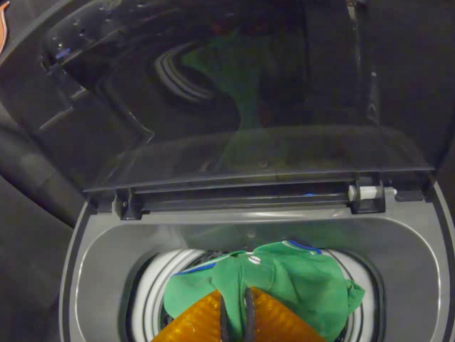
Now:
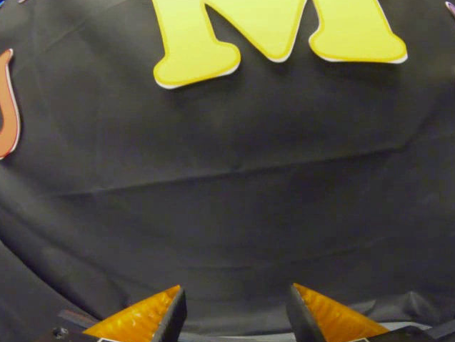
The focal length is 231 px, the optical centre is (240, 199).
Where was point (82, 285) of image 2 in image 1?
[59, 190]
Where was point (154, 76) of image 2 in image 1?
out of view
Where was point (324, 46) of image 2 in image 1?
out of view
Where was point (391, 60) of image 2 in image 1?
out of view
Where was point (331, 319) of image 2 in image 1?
on the gripper
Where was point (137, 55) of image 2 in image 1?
out of view
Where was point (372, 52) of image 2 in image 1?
out of view
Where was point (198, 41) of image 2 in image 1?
out of view
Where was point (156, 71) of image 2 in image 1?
out of view
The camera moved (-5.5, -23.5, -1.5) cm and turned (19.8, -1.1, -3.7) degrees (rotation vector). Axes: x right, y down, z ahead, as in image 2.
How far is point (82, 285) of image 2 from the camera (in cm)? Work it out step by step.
Match in image 1: (59, 190)
Lens distortion: too large to triangulate
Estimated depth ≈ 67.7 cm
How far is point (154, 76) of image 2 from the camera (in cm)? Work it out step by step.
Match in image 1: out of view, so can't triangulate
Estimated depth ≈ 27.3 cm
